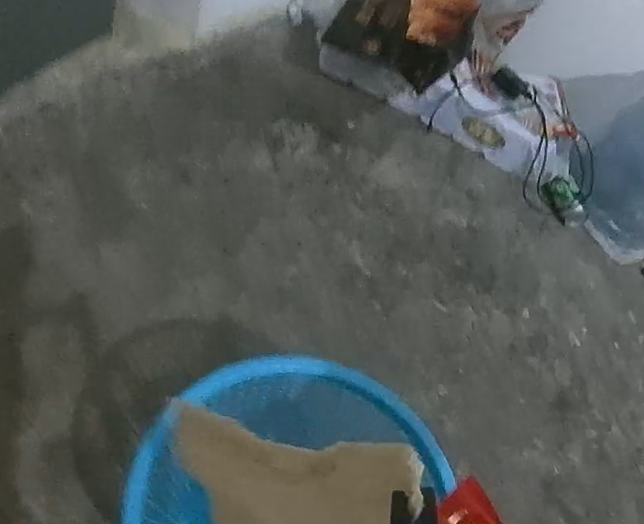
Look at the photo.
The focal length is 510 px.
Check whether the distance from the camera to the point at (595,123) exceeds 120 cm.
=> No
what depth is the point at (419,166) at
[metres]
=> I'd say 0.882 m.
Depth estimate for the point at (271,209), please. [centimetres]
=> 72.7 cm or so.
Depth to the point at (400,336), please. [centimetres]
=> Its depth is about 67.7 cm.
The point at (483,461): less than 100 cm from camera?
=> Yes
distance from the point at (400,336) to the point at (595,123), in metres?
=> Around 0.712 m.
